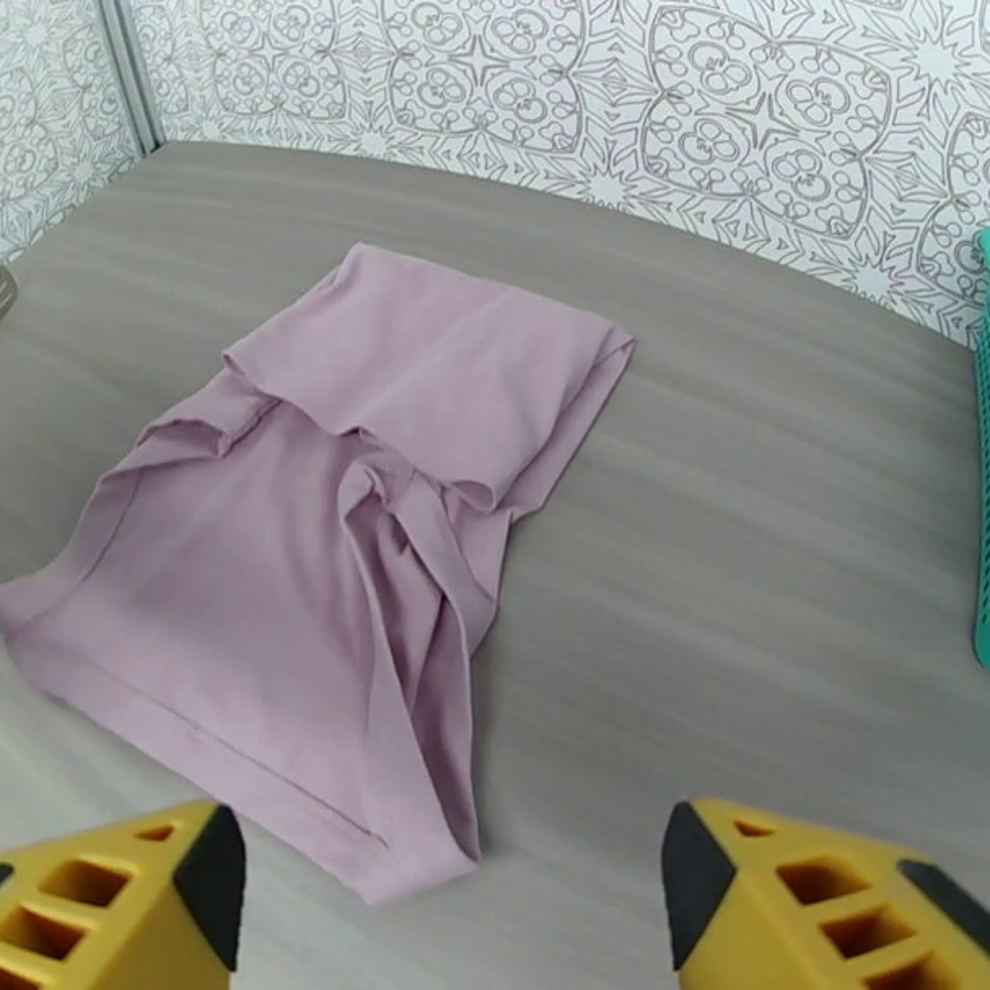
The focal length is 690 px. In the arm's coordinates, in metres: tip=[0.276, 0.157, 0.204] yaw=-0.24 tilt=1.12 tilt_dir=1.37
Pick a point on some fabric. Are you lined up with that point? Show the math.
Fabric: pixel (267, 600)
Where the gripper would land, going straight down: (504, 907)
Gap right in the picture ≈ -0.115 m
Gap up in the picture ≈ 0.147 m
Picture right, in the arm's axes = (cos(yaw), sin(yaw)) = (cos(-0.24), sin(-0.24)) = (0.971, -0.238)
Picture up, in the arm's axes = (-sin(yaw), cos(yaw)) = (0.238, 0.971)
Move = gap right × picture right + gap up × picture up = -0.115 × (0.971, -0.238) + 0.147 × (0.238, 0.971) = (-0.077, 0.170) m
New position = tip + move = (0.276, 0.157) + (-0.077, 0.170) = (0.199, 0.327) m
Distance to move = √((-0.077)² + 0.170²) = 0.187 m
Lined up (within 0.02 m)? 0.187 ≥ 0.02, so no
